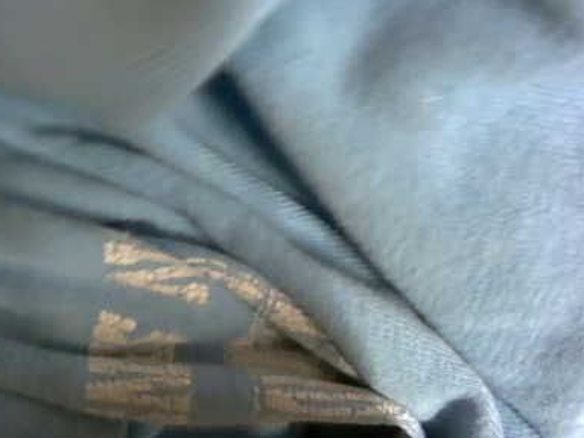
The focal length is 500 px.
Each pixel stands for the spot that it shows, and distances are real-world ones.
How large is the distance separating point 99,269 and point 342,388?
0.148ft

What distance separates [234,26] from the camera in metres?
0.06

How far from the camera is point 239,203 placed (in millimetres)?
81

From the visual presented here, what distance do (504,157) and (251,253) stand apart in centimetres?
4.1

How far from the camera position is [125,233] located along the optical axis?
0.08 metres

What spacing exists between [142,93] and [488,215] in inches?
2.20

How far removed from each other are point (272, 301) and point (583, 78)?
55mm

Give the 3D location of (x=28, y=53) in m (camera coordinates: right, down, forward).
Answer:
(-0.036, -0.023, 0.063)

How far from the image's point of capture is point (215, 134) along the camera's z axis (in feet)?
0.25

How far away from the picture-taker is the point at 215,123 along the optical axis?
0.249ft

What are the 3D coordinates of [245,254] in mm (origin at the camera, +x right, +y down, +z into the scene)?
(-8, 6, 83)

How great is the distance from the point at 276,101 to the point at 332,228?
0.02 meters

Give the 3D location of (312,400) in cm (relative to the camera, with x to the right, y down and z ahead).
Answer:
(0.3, 3.0, 8.1)

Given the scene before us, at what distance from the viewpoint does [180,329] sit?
0.08m

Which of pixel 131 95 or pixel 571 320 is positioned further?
pixel 571 320

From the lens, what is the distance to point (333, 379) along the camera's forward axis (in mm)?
88

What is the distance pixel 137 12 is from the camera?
2.40 inches

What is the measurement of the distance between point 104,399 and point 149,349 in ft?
0.04

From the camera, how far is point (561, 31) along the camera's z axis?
0.222ft
